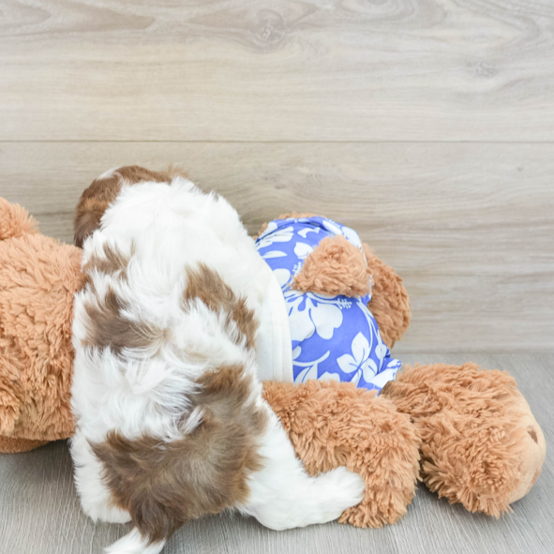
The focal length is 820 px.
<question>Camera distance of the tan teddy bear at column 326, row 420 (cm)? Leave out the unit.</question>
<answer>65.9</answer>
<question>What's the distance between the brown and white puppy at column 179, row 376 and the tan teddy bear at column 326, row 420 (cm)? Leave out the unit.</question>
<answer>14.3</answer>
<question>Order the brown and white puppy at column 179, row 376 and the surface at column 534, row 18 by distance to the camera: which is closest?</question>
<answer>brown and white puppy at column 179, row 376</answer>
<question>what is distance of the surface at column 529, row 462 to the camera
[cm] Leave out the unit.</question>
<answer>64.8</answer>
